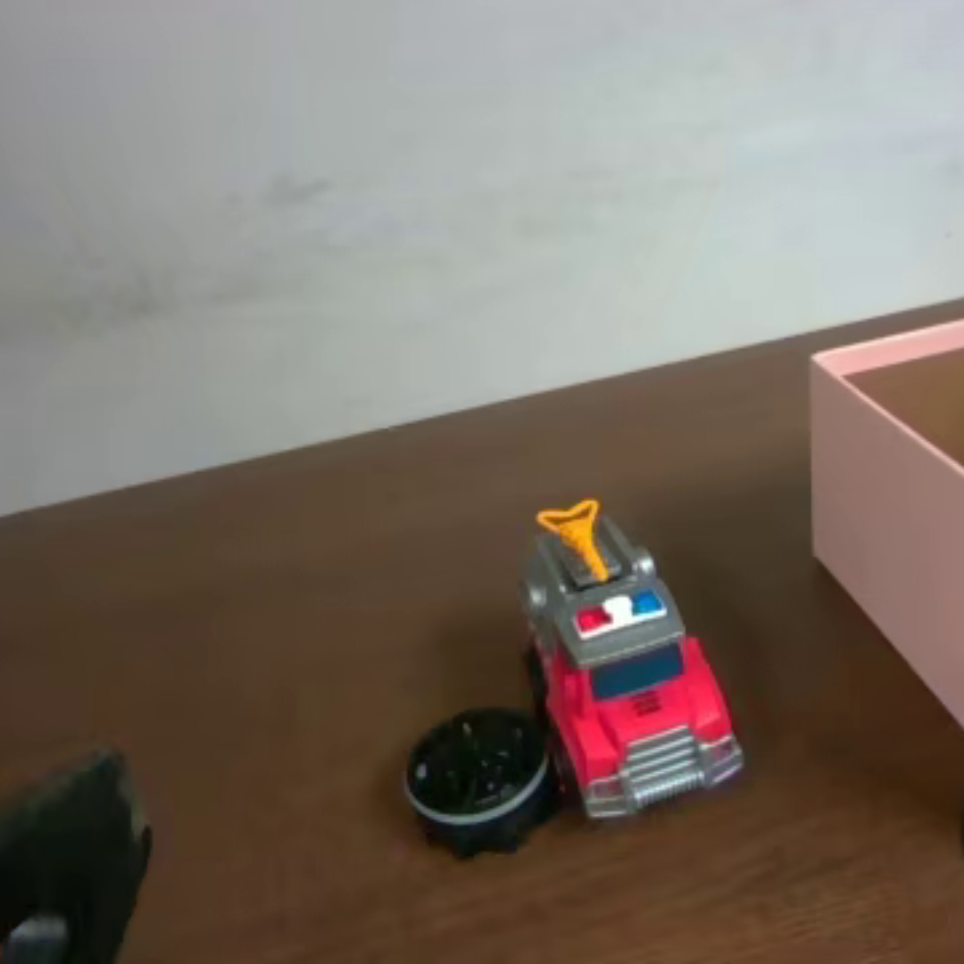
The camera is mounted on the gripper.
hand lateral shift for the black wheel near (480, 772):
1.1 inches to the left
remaining gripper advance to the black wheel near (480, 772):
6.2 inches
